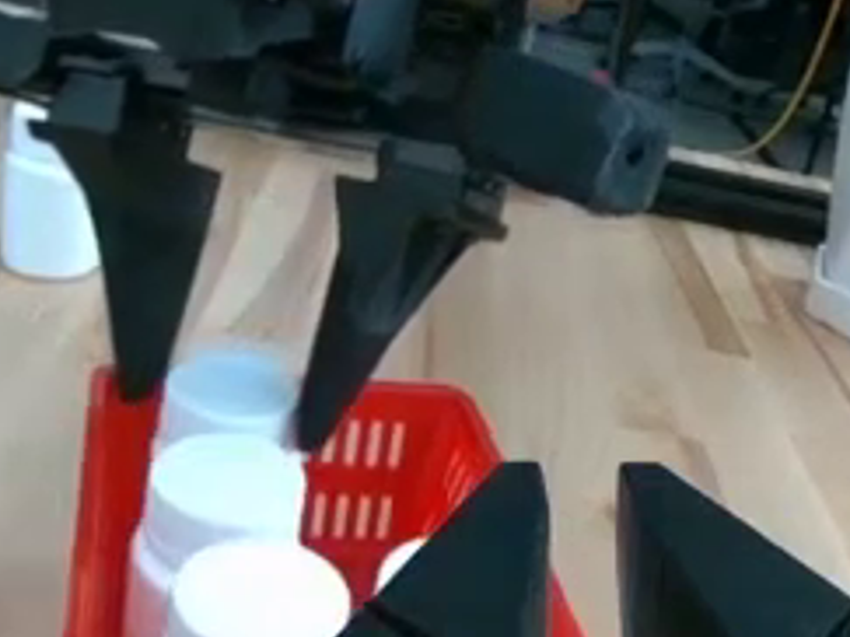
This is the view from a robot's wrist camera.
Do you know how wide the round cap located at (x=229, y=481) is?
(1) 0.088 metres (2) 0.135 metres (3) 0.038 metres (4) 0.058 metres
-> (3)
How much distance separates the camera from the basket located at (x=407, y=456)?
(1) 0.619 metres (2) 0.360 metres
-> (2)
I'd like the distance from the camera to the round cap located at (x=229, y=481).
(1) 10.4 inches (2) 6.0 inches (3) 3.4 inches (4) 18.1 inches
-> (1)
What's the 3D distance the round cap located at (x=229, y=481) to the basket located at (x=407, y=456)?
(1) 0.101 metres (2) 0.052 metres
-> (1)
